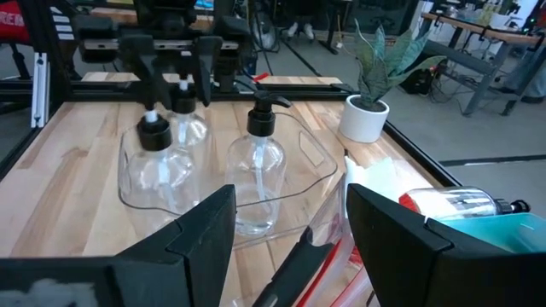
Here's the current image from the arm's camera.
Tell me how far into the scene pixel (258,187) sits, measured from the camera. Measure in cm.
32.3 cm.
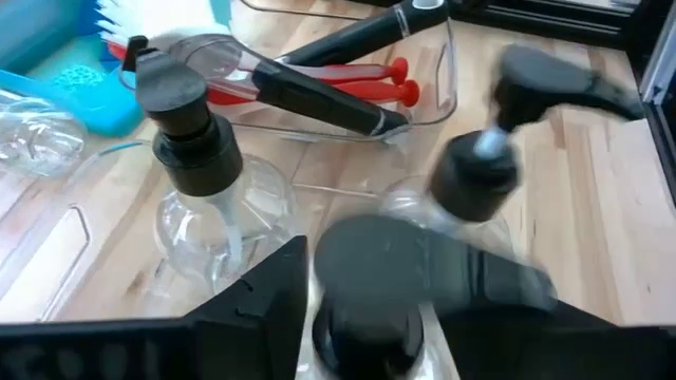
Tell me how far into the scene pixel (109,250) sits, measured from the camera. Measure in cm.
28.9 cm.
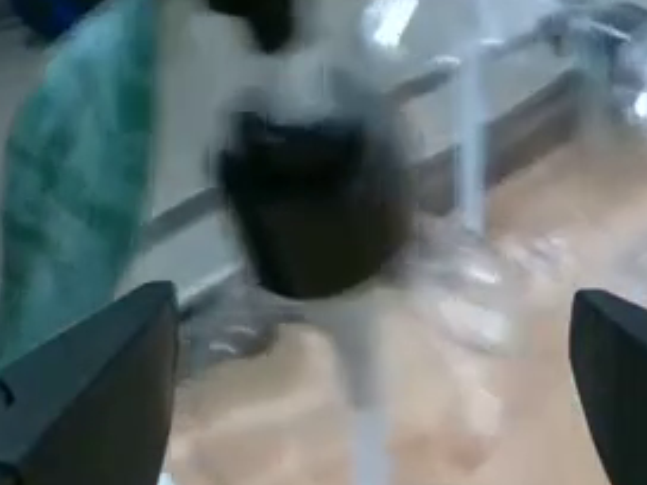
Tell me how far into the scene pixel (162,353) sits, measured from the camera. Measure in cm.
9.8 cm.
